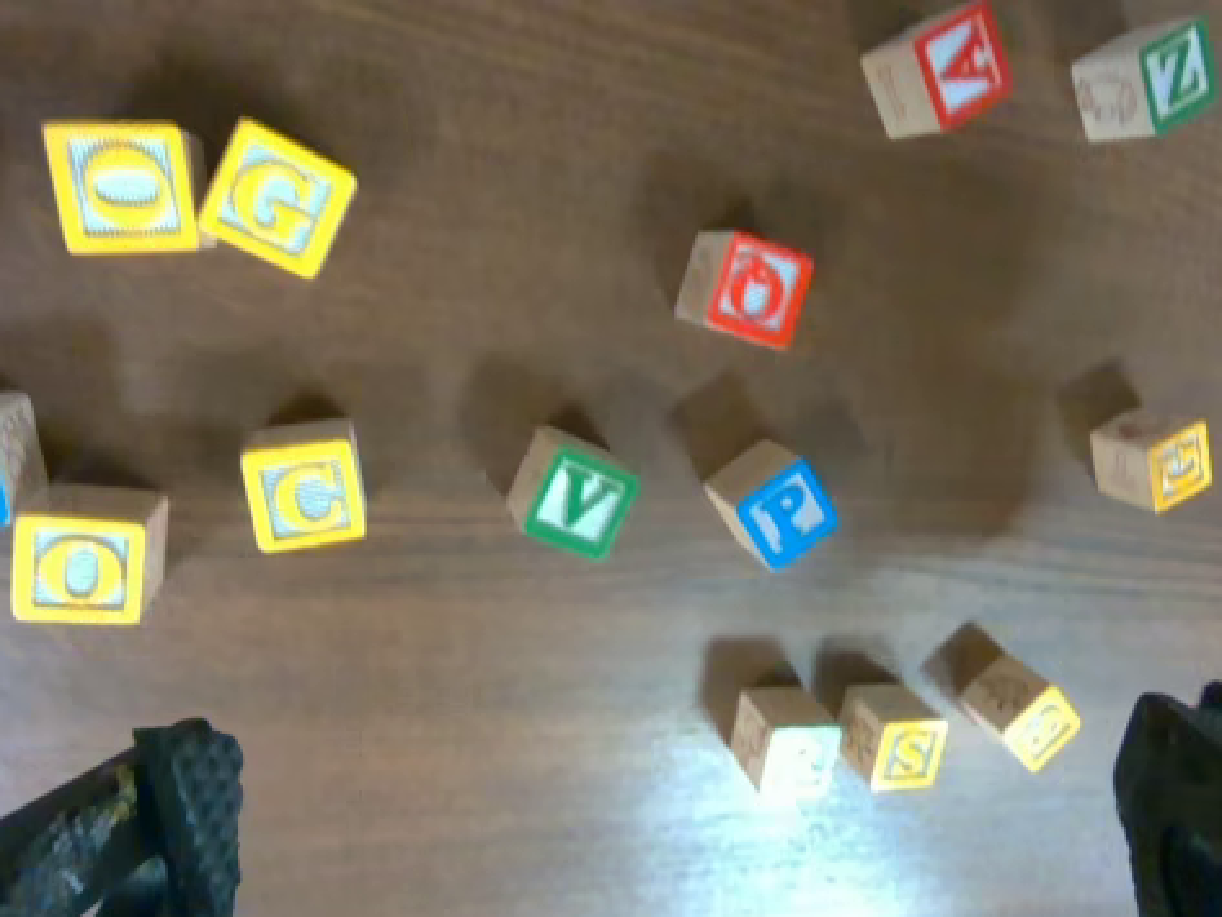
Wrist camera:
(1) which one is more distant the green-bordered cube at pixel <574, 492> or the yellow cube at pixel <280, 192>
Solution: the green-bordered cube
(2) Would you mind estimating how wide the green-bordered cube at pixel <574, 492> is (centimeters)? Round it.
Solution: 4 centimeters
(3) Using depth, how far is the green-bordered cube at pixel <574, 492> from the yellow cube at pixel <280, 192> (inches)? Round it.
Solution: 5 inches
